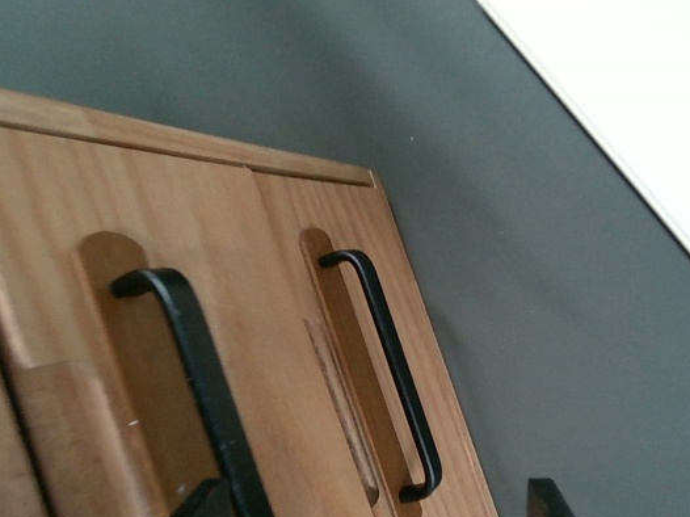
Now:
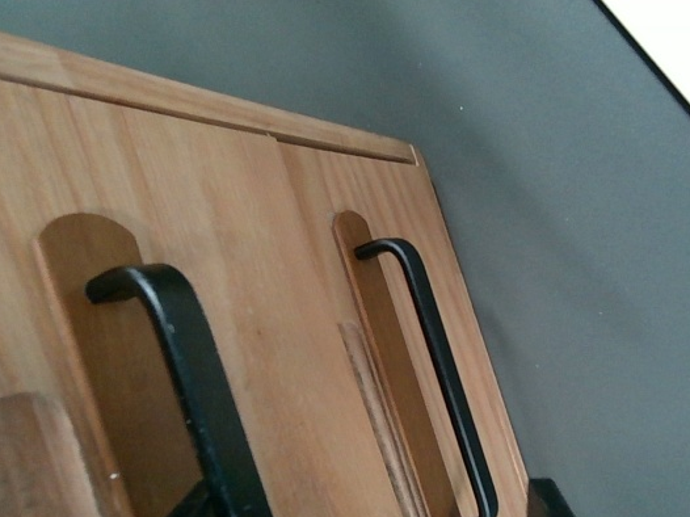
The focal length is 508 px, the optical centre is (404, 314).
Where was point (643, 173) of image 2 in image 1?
[562, 193]
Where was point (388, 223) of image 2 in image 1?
[348, 237]
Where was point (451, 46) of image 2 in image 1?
[402, 85]
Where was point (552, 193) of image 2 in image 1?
[490, 210]
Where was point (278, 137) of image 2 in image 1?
[253, 168]
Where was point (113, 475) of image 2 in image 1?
[133, 422]
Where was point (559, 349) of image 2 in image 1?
[501, 344]
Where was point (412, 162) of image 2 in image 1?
[370, 184]
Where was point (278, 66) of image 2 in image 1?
[252, 100]
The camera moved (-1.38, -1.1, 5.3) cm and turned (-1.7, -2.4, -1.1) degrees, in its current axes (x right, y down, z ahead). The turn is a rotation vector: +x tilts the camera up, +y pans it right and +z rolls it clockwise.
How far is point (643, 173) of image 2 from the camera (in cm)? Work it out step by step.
Match in image 1: (562, 193)
Lens distortion: small
Without the rotation = (562, 193) rotated by (1.7, 2.4, 1.1) degrees = (589, 178)
Disparity in x = 589 - 643 = -54 px
Pixels from centre = 589 - 404 = 185 px
Depth = (focal length * move right - pixels from centre * move ahead) / disparity = (508 * (-1.38) - 185 * 5.3) / (-54) = (-701.04 - 980.5) / (-54) = -1681.54 / (-54) = 31.1 cm
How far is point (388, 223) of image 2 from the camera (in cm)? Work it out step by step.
Match in image 1: (348, 237)
Lens distortion: small
Without the rotation = (348, 237) rotated by (1.7, 2.4, 1.1) degrees = (371, 221)
Disparity in x = 371 - 388 = -17 px
Pixels from centre = 371 - 404 = -33 px
Depth = (focal length * move right - pixels from centre * move ahead) / disparity = (508 * (-1.38) - (-33) * 5.3) / (-17) = (-701.04 - (-174.9)) / (-17) = -526.14 / (-17) = 30.9 cm
